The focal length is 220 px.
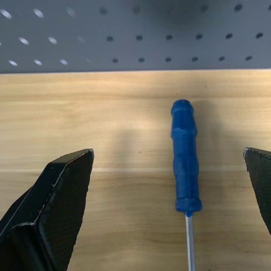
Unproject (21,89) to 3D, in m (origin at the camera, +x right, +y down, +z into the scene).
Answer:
(-0.110, -0.045, 0.220)

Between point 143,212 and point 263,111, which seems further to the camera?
point 263,111

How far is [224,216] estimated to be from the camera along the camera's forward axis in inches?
5.98

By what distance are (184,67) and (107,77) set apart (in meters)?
0.074

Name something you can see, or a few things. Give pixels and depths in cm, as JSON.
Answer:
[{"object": "blue-handled screwdriver", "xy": [186, 160], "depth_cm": 15.0}]

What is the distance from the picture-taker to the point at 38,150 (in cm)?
19.1

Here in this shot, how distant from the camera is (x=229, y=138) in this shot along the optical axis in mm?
177

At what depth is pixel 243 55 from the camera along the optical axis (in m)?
0.187

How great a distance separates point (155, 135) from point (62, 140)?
79mm

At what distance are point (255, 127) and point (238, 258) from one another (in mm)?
101

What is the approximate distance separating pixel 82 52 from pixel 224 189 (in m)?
0.165

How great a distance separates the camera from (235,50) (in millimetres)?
184

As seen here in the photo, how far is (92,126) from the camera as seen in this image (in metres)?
0.195

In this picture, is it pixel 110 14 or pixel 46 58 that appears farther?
pixel 46 58

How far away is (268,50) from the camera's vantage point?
18.0cm

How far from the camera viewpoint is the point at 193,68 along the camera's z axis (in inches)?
8.11

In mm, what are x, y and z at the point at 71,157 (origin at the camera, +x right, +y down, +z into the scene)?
(-24, 8, 84)

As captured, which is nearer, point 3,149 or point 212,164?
point 212,164
